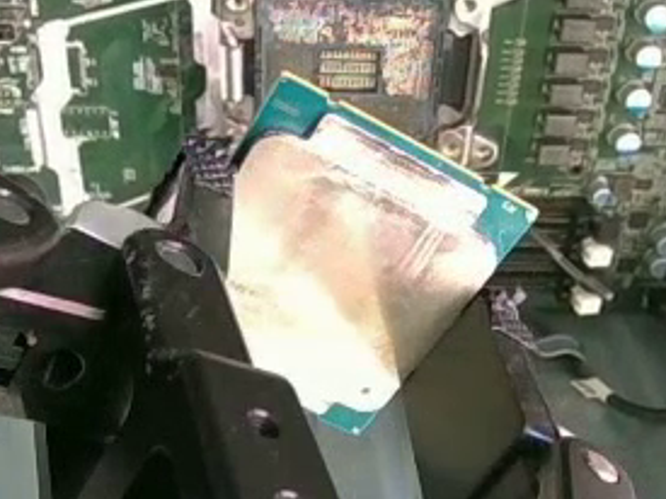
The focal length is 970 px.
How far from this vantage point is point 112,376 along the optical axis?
4.25 inches

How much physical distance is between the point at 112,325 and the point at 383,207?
0.047 meters

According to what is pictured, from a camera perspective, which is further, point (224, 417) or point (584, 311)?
point (584, 311)

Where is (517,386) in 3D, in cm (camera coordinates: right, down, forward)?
(2.4, 1.8, 12.9)

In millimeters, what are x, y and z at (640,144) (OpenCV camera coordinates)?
(99, -34, 322)

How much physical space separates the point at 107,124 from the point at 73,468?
226mm

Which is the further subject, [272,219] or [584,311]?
[584,311]

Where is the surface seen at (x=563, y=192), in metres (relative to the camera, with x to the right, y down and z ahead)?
(0.078, -0.019, 0.336)

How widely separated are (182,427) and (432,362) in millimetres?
70

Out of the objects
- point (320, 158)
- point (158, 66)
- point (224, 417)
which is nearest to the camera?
point (224, 417)

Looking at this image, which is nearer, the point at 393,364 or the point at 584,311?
the point at 393,364

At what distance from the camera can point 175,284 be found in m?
0.108

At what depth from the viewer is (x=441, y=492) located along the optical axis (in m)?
0.132

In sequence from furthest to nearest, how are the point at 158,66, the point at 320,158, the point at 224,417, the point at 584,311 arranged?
the point at 584,311, the point at 158,66, the point at 320,158, the point at 224,417

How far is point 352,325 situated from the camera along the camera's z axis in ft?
0.486

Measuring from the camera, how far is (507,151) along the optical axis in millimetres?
328

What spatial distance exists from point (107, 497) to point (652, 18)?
252 millimetres

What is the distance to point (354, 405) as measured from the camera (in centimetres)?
15.4

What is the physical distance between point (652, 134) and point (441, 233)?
0.207 metres

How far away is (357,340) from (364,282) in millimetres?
11

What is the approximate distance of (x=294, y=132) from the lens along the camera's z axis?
140mm

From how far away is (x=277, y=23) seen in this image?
298 millimetres

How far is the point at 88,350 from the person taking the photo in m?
0.109
